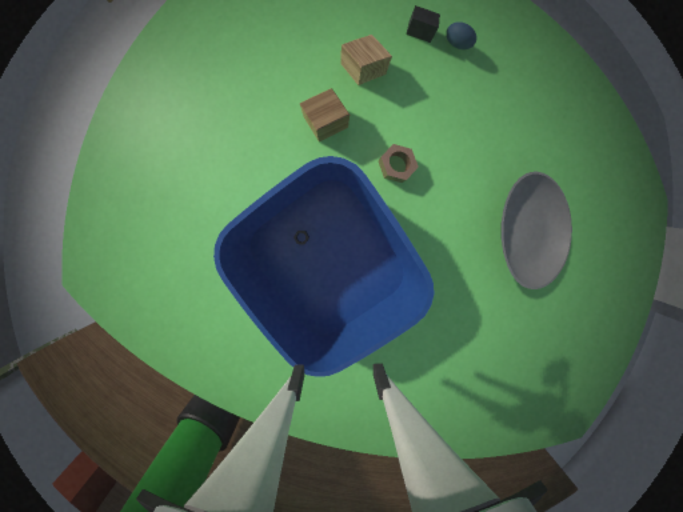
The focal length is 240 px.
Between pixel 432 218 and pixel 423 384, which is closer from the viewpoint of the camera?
pixel 432 218

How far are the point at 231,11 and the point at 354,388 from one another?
1.768 ft

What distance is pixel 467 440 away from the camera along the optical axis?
284 millimetres

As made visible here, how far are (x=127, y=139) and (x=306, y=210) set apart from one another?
285 millimetres

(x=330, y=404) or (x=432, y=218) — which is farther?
(x=330, y=404)

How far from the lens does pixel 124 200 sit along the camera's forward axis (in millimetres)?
218

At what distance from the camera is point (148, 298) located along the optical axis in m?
0.24

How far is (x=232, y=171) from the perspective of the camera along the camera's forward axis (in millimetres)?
220

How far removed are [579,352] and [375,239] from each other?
0.48 metres

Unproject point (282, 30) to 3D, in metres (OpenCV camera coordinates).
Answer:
(-0.073, -0.278, 0.194)

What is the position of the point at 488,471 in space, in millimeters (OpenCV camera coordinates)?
(412, 602, 380)

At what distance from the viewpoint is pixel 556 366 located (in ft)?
0.89

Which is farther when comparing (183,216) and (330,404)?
(330,404)

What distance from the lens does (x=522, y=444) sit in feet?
0.99

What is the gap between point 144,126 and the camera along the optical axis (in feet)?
0.67

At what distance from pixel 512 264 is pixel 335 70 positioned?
0.30 metres

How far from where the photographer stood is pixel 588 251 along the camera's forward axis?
9.57 inches
